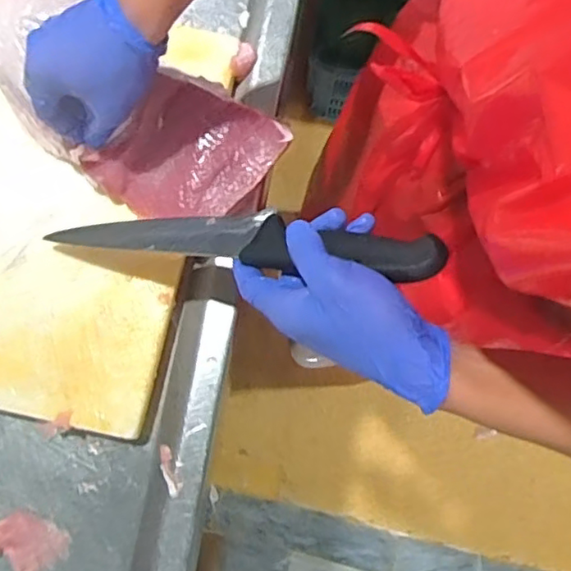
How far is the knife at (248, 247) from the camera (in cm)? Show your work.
Edge pixels: (82, 227), (436, 274)
True size across the line of sight: about 26.1 cm
Size in the image = sqrt((436 - 82)^2 + (274 - 227)^2) = 357 px
Focal length: about 610 px
Depth = focal length * true size / size in the image = 610 * 26.1 / 357 = 44.6 cm
